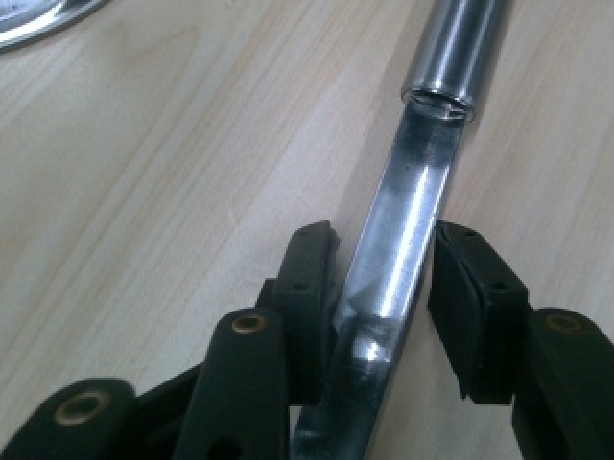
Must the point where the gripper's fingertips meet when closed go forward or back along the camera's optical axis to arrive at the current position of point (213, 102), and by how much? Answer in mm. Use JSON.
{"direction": "forward", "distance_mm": 19}

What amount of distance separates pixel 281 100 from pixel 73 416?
10.1 cm

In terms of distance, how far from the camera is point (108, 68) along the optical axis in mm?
137

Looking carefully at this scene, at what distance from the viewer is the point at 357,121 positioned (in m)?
0.127

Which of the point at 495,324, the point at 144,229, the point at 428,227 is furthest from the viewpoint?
the point at 144,229

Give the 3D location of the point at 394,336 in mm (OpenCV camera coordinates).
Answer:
(19, 22, 87)

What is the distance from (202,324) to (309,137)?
0.062 m

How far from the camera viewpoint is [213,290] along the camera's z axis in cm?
11.6

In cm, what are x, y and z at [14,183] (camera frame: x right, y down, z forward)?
(-8.4, -1.4, 12.8)

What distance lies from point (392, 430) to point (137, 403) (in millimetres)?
67

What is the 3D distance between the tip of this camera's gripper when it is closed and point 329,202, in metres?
0.022

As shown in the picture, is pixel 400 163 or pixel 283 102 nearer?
pixel 400 163

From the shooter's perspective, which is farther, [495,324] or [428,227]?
[428,227]

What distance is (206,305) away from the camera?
0.115 m

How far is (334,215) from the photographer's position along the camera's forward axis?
0.120 m

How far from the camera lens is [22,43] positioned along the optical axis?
0.454 ft

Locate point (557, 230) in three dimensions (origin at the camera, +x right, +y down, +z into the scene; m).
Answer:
(0.073, 0.000, 0.114)

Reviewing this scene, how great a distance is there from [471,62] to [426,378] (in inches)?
3.38

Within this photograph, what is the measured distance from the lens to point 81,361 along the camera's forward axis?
0.372 ft

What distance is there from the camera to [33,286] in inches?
4.70

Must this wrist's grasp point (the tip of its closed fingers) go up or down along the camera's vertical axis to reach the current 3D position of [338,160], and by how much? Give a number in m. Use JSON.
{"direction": "up", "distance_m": 0.028}

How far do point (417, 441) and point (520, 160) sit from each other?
3.37 inches

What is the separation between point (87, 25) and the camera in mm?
141

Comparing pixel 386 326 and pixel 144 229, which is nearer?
pixel 386 326

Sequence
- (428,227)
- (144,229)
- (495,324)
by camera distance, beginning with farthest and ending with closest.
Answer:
(144,229) → (428,227) → (495,324)

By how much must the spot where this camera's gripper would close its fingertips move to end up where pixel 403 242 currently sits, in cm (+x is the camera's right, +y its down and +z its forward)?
(0.2, -0.5, -2.1)
